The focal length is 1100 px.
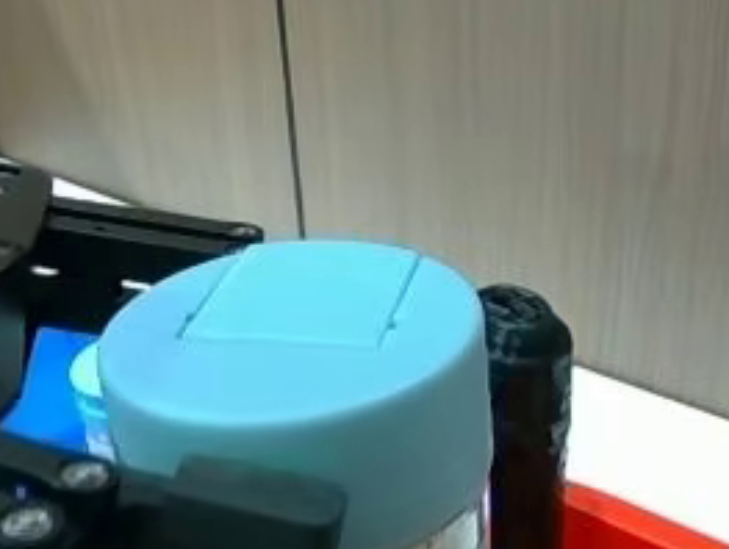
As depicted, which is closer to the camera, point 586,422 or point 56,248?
point 56,248

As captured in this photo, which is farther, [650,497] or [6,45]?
[6,45]

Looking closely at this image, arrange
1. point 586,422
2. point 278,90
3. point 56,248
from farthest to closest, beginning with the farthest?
point 278,90 > point 586,422 > point 56,248

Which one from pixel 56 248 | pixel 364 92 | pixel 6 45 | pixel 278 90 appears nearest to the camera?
pixel 56 248

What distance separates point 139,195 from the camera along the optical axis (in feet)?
2.57

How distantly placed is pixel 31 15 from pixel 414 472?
0.73 metres

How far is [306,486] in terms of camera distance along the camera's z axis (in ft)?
0.35

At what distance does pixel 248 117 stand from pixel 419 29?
152mm

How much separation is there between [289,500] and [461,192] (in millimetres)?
501

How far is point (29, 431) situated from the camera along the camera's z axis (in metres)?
0.54

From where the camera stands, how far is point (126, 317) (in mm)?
127

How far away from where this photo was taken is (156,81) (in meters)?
0.72

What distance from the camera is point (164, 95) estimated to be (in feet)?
2.35

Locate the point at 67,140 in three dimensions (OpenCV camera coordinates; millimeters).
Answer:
(-224, -102, 812)

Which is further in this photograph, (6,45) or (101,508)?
(6,45)

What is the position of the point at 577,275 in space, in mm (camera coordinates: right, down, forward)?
(110, 1, 573)

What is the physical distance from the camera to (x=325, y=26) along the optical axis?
60.3cm

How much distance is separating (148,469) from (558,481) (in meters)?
0.28

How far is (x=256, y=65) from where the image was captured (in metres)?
0.65

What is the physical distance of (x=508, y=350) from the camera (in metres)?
0.35

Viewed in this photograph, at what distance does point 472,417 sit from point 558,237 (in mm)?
459

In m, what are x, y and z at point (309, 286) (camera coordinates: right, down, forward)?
(-0.007, 0.001, 0.131)
